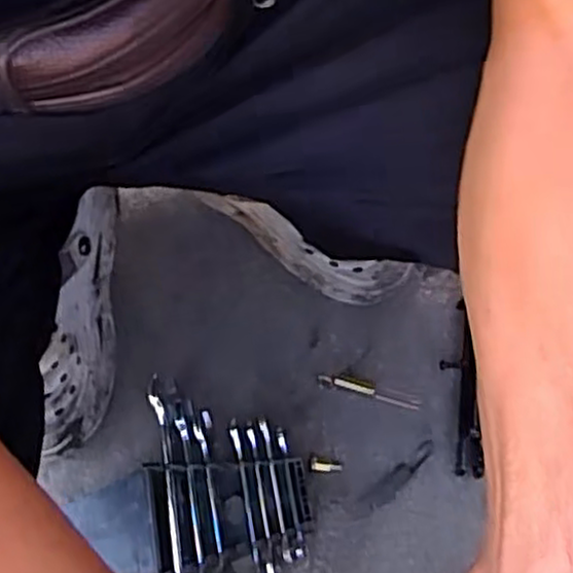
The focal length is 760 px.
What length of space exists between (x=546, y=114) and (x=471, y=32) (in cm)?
12.1

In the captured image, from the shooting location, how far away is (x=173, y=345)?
2.343 feet

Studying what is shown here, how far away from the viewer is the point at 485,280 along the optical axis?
1.017 feet

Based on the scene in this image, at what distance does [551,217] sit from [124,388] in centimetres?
48.6

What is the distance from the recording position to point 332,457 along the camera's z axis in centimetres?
65.3

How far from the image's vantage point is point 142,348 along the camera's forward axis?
704 mm

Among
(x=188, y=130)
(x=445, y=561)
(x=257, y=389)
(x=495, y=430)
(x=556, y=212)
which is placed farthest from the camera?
(x=257, y=389)

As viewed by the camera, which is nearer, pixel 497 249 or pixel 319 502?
pixel 497 249

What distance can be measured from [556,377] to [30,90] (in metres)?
0.255

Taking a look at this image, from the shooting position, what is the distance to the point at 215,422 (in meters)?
0.653

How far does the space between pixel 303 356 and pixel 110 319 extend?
0.585 feet

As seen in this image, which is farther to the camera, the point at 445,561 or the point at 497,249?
the point at 445,561

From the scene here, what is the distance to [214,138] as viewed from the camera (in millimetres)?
394

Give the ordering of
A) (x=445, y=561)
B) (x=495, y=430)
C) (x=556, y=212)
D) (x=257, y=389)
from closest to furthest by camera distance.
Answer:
(x=556, y=212), (x=495, y=430), (x=445, y=561), (x=257, y=389)

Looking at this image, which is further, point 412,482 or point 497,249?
point 412,482

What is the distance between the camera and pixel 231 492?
0.639 metres

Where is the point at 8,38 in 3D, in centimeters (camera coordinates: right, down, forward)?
(-11.2, -9.9, 32.2)

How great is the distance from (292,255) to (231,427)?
16.6 cm

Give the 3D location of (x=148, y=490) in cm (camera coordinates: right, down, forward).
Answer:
(-11.3, 16.7, 62.1)

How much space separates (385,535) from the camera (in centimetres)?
62.1

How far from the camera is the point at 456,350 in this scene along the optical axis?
2.237 feet

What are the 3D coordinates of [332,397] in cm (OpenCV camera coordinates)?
(4.2, 10.0, 67.4)

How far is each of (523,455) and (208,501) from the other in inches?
14.25
